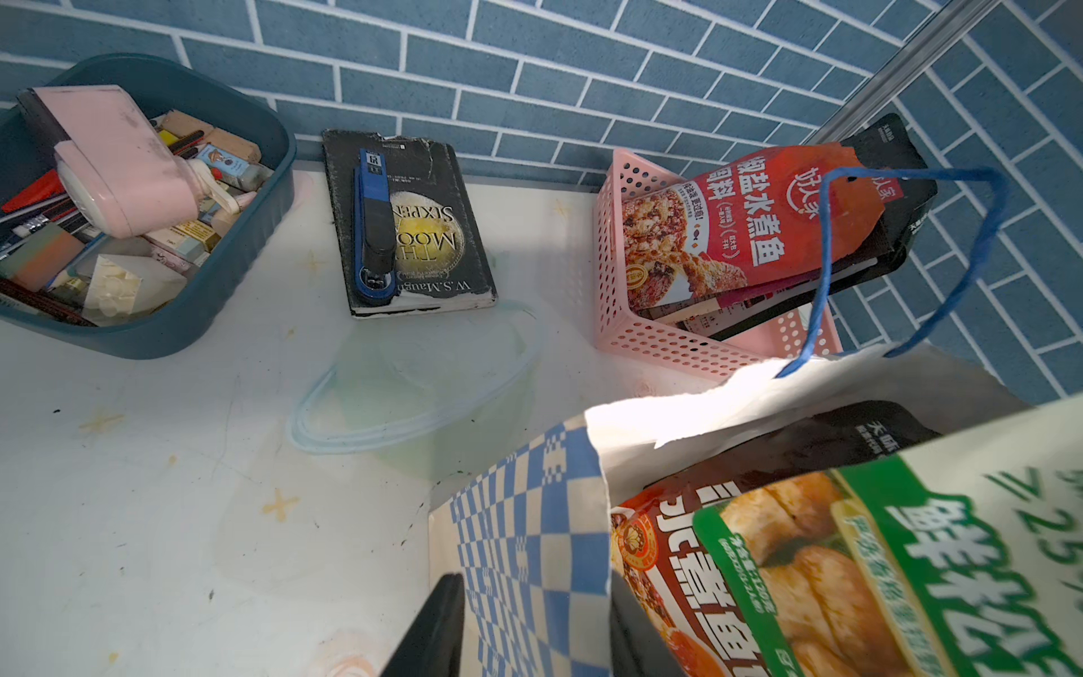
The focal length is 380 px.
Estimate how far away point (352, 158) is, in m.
0.410
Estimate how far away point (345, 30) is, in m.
0.346
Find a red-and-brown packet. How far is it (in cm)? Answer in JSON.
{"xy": [727, 231], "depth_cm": 42.1}
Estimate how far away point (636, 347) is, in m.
0.461
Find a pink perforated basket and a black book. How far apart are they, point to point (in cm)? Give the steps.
Pink perforated basket: at (626, 334), depth ≈ 43.6 cm
Black book: at (445, 278), depth ≈ 40.0 cm
Gap across the image ≈ 20.7 cm
Depth gap = 43.6 − 40.0 = 3.6 cm
Distance = √(gap across the image² + depth gap²) = √(20.7² + 3.6²) = 21.0 cm
